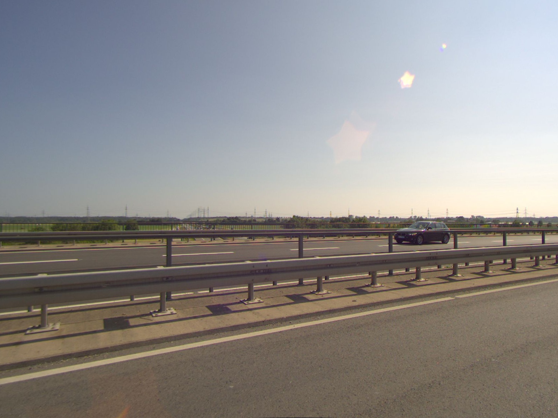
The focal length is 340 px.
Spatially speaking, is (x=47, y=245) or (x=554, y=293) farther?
(x=47, y=245)

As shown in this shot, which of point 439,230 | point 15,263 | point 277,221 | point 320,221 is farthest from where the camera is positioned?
point 320,221

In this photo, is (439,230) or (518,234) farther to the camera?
(518,234)

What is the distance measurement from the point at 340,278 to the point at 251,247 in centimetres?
985

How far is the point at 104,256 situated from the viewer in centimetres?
1281

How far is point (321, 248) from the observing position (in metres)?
16.9

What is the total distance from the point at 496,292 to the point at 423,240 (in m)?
16.7

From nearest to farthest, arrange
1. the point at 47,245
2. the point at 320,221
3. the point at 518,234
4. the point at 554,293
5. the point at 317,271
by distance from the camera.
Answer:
the point at 317,271, the point at 554,293, the point at 47,245, the point at 320,221, the point at 518,234

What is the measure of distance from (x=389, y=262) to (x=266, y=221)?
1656 centimetres

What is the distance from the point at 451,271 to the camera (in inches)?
314

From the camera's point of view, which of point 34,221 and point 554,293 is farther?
point 34,221

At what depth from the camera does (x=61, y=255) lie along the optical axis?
43.0 feet

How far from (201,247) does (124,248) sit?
3.23 meters

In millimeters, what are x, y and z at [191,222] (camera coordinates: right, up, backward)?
(-5113, -795, -20636)

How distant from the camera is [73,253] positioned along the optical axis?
45.7ft

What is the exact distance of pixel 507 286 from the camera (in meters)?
7.08

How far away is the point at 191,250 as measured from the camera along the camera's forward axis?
49.8ft

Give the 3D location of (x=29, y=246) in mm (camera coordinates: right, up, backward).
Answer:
(-10672, -1562, -15398)

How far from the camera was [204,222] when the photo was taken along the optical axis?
20.7 m

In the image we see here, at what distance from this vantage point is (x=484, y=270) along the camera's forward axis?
8.46 meters

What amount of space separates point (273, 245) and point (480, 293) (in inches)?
485

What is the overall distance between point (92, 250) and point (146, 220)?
14.9 ft

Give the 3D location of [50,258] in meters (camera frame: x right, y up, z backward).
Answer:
(-7.90, -1.66, -12.38)
